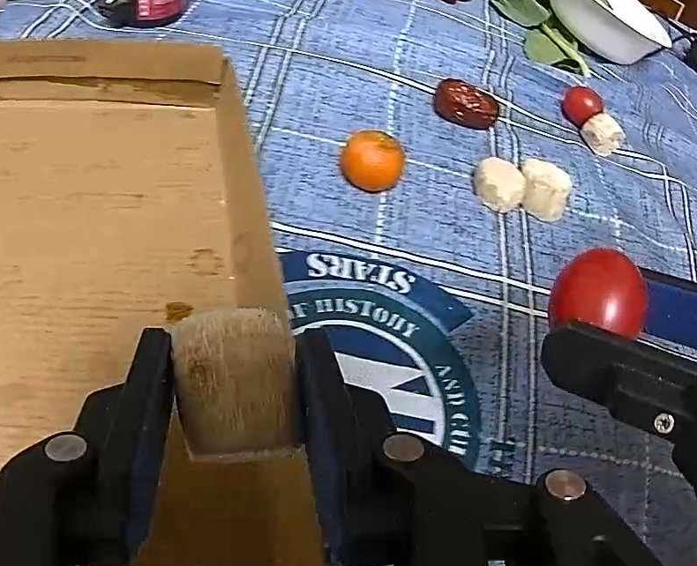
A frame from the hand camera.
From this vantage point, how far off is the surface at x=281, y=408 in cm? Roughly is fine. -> 11
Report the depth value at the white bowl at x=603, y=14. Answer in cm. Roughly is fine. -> 40
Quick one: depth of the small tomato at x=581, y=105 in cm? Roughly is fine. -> 36
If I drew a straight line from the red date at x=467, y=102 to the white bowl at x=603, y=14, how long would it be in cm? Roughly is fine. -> 21
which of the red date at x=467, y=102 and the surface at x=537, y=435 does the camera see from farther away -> red date at x=467, y=102
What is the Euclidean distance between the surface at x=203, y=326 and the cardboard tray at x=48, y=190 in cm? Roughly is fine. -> 16
